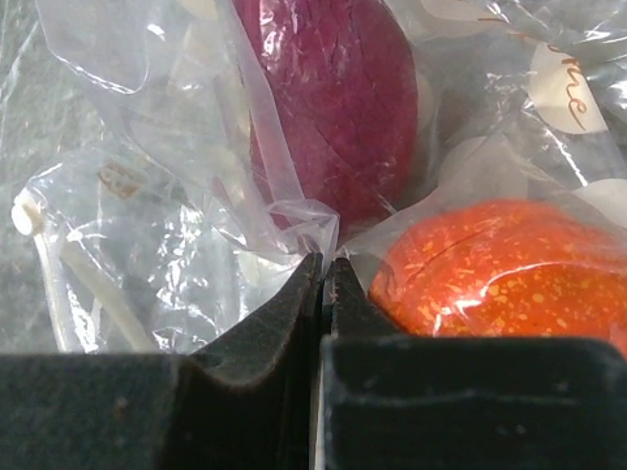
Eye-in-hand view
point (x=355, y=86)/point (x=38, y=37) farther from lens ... point (x=38, y=37)
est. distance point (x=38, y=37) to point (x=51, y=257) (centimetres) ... 16
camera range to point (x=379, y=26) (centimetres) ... 12
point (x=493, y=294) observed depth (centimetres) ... 10
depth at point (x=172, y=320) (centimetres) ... 25
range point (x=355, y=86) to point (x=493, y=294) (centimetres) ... 6
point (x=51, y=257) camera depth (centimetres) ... 27
